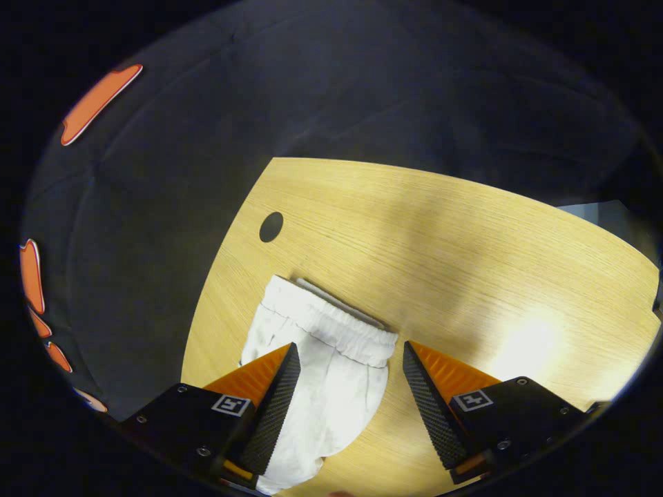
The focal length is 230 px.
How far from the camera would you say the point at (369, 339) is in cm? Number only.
17.6

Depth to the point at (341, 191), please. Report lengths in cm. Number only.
28.5

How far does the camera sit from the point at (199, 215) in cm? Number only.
36.7

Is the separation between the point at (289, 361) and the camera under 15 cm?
Yep.

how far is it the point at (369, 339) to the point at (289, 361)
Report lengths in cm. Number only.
8.2

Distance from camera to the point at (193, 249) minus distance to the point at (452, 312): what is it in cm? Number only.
22.2

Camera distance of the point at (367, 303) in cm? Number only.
20.7

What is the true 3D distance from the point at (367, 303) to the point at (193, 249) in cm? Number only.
36.1

